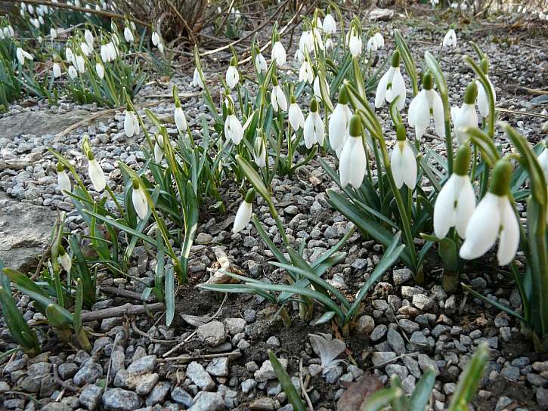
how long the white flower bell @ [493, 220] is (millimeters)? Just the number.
29
